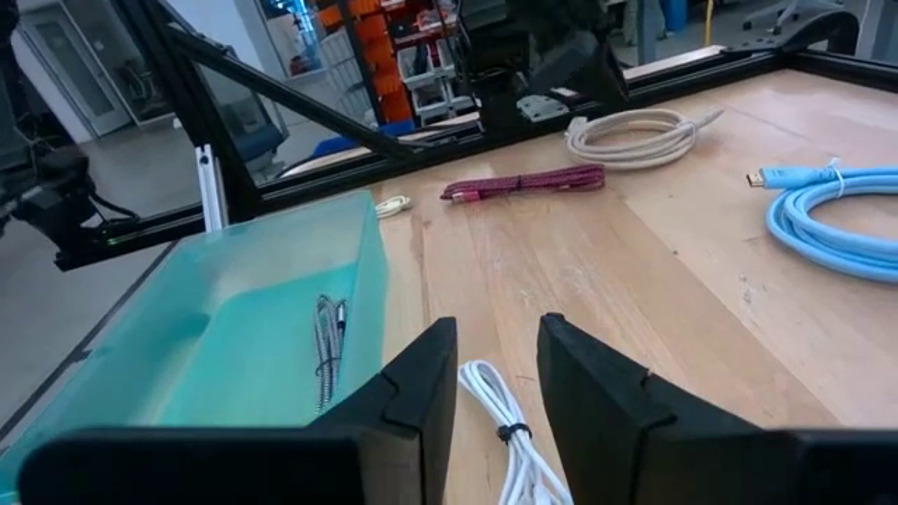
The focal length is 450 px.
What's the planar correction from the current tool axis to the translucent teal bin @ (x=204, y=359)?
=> left 213 mm; down 154 mm
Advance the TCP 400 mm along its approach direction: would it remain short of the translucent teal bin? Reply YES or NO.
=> NO
